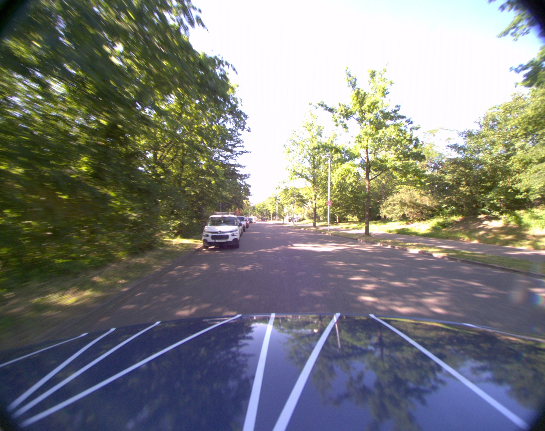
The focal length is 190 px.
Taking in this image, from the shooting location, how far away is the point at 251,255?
8.57 metres

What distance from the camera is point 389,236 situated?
18.1 metres

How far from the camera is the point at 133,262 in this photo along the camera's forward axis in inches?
259

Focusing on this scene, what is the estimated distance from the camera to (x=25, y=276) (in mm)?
3954

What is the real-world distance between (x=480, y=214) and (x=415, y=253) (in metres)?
8.48

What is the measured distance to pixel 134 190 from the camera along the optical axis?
5.56 meters

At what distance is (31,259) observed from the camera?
406 centimetres

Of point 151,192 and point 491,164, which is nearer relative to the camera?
point 151,192

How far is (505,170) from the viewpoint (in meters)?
12.6

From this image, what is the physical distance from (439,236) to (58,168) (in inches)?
813

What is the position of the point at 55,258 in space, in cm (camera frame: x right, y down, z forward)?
(-573, 107, 503)

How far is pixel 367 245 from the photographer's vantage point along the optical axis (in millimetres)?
13329

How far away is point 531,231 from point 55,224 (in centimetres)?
2024

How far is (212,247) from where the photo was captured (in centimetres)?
892

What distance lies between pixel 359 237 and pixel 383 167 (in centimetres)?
646

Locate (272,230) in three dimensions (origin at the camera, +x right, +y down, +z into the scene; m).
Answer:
(-0.17, 1.64, 23.47)

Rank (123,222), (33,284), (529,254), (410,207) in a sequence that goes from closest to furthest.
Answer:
(33,284)
(123,222)
(529,254)
(410,207)

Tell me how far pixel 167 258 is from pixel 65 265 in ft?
9.23

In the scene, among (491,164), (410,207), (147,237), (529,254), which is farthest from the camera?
(410,207)

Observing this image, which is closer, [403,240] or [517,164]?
[517,164]

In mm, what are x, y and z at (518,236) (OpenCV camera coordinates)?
(14299, 1069, 11173)

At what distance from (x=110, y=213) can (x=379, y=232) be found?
22505 mm

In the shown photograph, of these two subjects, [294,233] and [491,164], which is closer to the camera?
[491,164]
